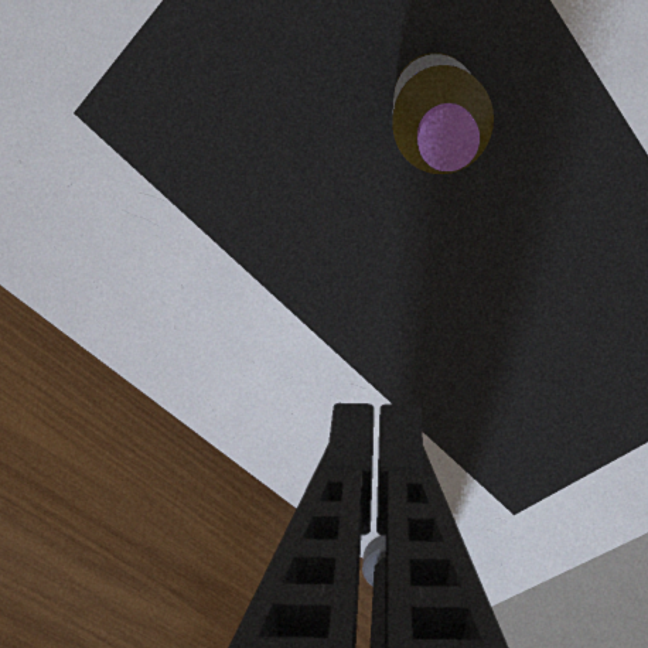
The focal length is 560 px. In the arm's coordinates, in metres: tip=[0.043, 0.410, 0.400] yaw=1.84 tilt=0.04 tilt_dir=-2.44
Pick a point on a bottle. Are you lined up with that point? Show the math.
Bottle: pixel (447, 120)
Where the gripper would land: (393, 112)
Offset right in the image ≈ 0.026 m
Offset up in the image ≈ 0.020 m
Image right, in the arm's axes = (cos(yaw), sin(yaw)) = (cos(1.84), sin(1.84)) = (-0.266, 0.964)
Image up, in the arm's axes = (-sin(yaw), cos(yaw)) = (-0.964, -0.266)
Move = offset right × image right + offset up × image up = 0.026 × (-0.266, 0.964) + 0.020 × (-0.964, -0.266) = (-0.026, 0.020) m
Target = tip + move = (0.043, 0.410) + (-0.026, 0.020) = (0.017, 0.430) m
Distance to move = √((-0.026)² + 0.020²) = 0.033 m
Lined up (within 0.02 m)? 0.033 ≥ 0.02, so no
